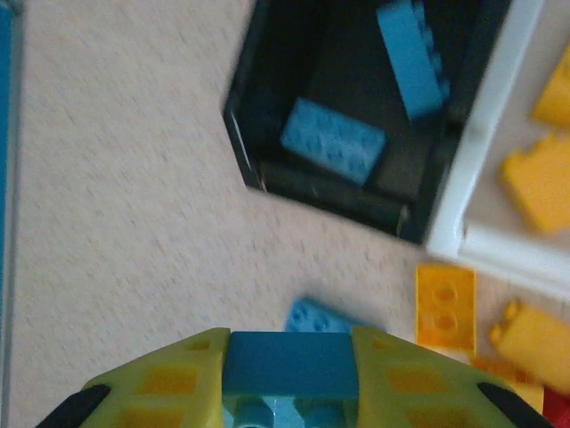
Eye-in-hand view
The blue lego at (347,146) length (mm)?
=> 65 millimeters
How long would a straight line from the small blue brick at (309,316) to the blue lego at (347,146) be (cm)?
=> 11.3 centimeters
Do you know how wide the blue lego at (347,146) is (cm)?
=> 3.4 centimeters
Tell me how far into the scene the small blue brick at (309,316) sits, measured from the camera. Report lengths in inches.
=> 9.1 inches
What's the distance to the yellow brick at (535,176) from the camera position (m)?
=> 0.167 meters
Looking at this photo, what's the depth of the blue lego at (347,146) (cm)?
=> 21.8 centimeters
